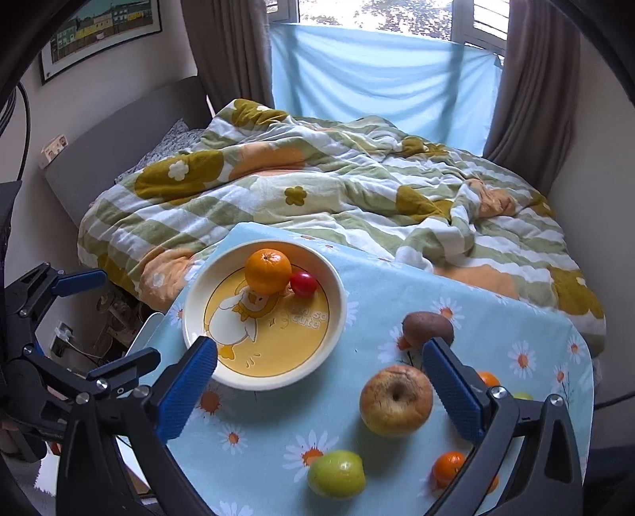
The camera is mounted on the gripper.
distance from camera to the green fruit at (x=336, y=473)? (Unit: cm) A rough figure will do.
15 centimeters.
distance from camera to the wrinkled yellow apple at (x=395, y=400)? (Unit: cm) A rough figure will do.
19 centimeters.
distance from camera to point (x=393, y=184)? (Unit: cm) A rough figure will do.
68 centimeters.
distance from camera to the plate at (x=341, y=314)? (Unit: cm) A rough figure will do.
26 centimeters.
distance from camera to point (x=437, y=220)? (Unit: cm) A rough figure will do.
55 centimeters.
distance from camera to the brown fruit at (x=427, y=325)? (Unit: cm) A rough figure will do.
25 centimeters.
